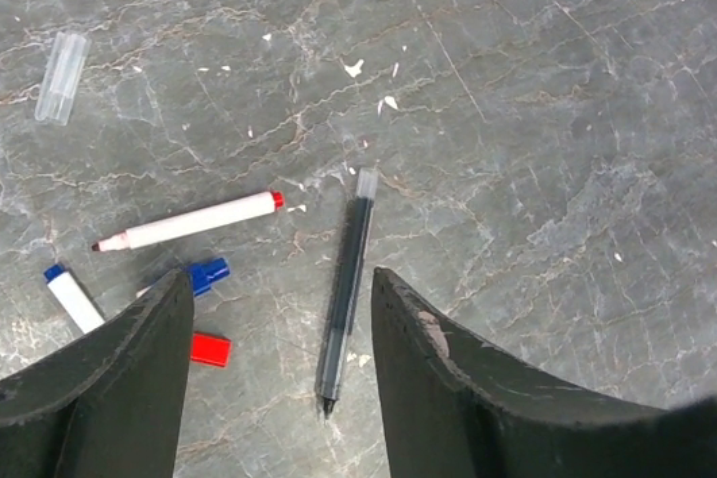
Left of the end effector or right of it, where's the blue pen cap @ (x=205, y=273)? left
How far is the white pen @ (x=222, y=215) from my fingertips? 116 mm
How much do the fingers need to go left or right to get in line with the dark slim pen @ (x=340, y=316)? right by 27 mm
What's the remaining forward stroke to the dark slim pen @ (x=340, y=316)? 55 mm
